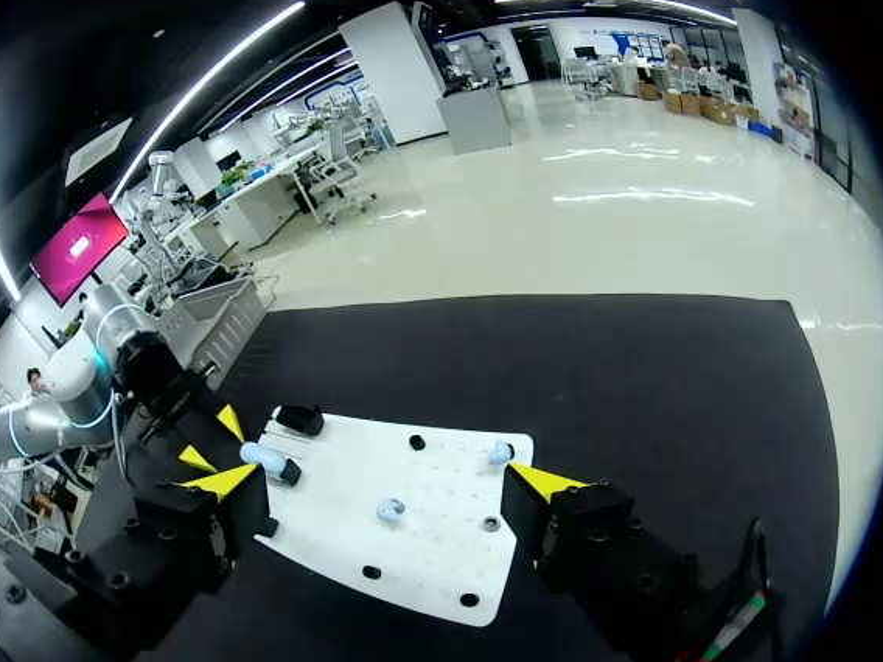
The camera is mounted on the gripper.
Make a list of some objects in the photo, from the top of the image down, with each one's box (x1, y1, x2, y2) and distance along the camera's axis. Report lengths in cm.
office chair: [309, 120, 376, 225], 295.0 cm
white desk: [162, 145, 322, 256], 335.1 cm
black plastic part: [275, 406, 325, 437], 32.2 cm
white perforated board: [257, 415, 533, 626], 24.1 cm
light blue plastic part: [239, 441, 286, 477], 28.2 cm
light blue plastic part: [488, 441, 515, 465], 22.1 cm
light blue plastic part: [376, 499, 406, 524], 24.5 cm

